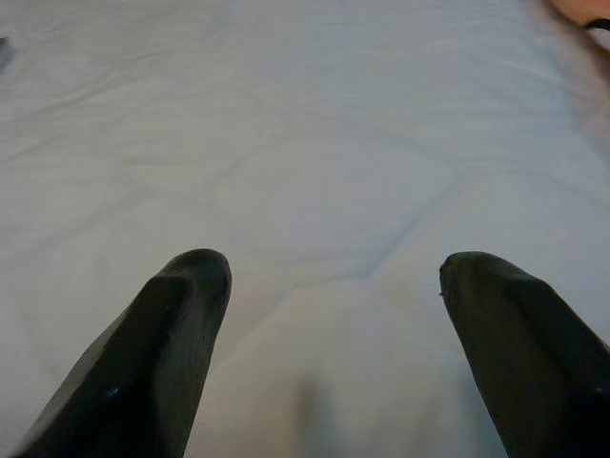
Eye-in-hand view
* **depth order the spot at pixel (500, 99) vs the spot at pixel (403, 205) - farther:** the spot at pixel (500, 99)
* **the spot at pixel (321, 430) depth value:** 6 inches
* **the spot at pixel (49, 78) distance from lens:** 15 inches
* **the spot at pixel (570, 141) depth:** 9 inches
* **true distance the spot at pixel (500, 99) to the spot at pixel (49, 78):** 16 inches
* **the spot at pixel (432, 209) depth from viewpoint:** 8 inches
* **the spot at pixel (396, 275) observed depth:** 7 inches
